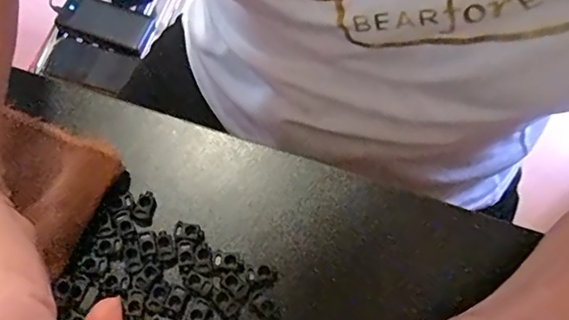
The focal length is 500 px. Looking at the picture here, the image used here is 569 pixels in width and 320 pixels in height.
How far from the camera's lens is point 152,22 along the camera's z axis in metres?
0.811

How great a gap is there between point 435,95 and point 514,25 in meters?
0.058

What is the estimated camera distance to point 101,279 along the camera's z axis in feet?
0.782

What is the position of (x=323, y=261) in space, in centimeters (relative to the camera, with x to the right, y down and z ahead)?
(2.2, 6.2, 30.7)

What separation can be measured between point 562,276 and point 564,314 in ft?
0.074

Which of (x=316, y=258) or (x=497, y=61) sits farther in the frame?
(x=316, y=258)

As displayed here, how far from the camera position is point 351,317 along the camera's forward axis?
0.283m

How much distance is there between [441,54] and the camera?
266 millimetres

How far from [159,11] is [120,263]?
67.1 centimetres

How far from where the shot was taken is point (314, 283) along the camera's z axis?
301 mm

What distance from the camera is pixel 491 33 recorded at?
250 mm

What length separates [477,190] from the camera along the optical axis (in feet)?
1.490

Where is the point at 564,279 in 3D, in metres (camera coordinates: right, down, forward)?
(0.110, 0.048, 0.219)

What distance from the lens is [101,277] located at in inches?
9.41

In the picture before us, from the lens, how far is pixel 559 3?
23.0 centimetres

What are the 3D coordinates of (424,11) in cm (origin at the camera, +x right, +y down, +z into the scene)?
(6.3, -6.9, 24.7)

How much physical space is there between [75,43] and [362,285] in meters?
0.676

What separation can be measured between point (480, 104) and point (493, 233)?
0.068 meters

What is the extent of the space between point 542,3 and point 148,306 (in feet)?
0.734
